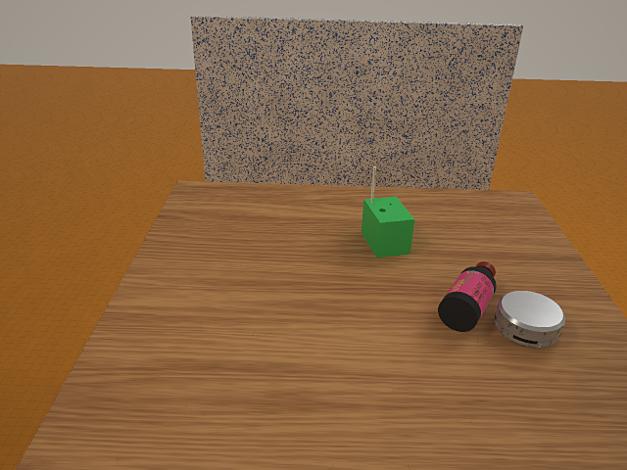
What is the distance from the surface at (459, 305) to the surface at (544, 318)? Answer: 0.108 m.
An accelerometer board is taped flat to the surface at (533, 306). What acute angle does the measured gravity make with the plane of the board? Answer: 90°.
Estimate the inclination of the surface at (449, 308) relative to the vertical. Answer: 0°.
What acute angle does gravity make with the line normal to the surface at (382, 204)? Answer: 1°.
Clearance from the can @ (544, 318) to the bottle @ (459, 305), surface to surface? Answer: 0.011 m.
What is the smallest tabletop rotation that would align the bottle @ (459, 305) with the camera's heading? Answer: 31°.
